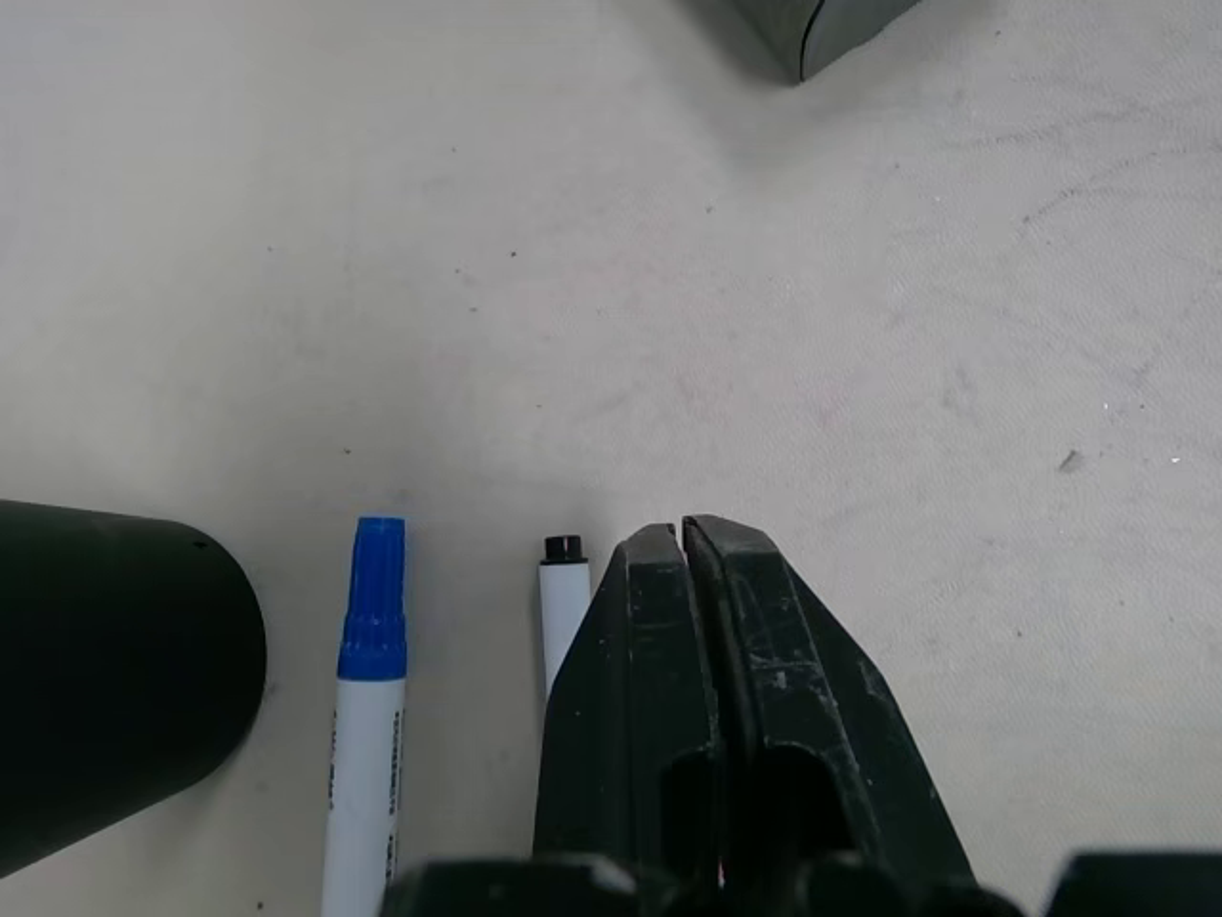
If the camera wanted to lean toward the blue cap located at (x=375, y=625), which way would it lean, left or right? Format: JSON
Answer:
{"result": "left"}
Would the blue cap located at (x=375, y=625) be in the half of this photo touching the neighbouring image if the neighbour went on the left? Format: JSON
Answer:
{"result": "yes"}
